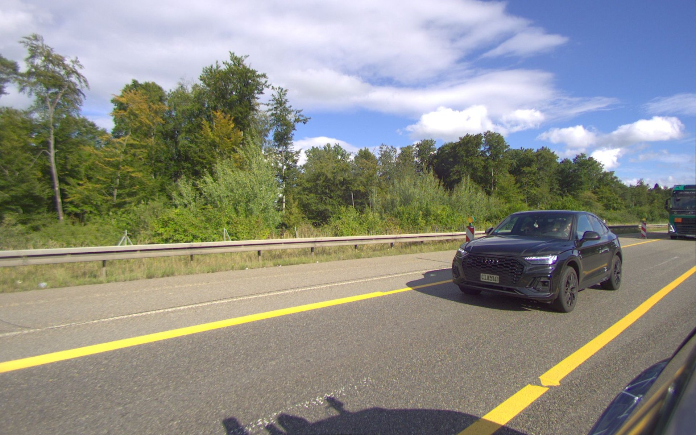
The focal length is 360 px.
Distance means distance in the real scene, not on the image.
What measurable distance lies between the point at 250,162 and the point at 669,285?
27087mm

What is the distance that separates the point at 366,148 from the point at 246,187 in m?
51.1

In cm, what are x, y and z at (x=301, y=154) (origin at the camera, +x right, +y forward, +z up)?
(-756, 6419, 1001)

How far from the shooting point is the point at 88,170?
4422 cm

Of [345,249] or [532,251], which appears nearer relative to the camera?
[532,251]

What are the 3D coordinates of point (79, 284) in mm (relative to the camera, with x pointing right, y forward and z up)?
(-5570, 7584, -1431)

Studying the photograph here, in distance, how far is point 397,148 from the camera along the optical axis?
71.4m

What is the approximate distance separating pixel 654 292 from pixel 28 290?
12.2 metres

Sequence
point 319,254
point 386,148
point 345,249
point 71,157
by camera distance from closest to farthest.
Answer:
point 319,254
point 345,249
point 71,157
point 386,148

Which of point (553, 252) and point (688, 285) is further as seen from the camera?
point (688, 285)

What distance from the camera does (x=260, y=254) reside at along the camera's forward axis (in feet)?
36.0

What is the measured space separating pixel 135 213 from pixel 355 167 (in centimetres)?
5173

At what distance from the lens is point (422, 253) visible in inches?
545

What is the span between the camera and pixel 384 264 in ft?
35.3

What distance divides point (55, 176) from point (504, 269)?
6066 cm

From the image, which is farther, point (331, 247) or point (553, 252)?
point (331, 247)

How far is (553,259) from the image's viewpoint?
5.35m

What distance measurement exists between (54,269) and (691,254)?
21.5 m

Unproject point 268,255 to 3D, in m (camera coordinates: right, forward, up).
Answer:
(-2.56, 12.34, -1.38)

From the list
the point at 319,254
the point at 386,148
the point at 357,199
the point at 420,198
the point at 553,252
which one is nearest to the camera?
the point at 553,252

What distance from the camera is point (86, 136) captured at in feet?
191

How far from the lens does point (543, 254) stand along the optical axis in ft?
18.7

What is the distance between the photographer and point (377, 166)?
70135mm
